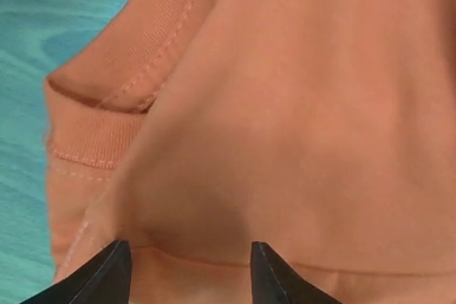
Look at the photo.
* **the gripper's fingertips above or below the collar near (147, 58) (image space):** Below.
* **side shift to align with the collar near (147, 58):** Left by 0.6 in.
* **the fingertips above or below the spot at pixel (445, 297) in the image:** Above.
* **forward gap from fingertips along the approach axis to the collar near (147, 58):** 2.1 in.
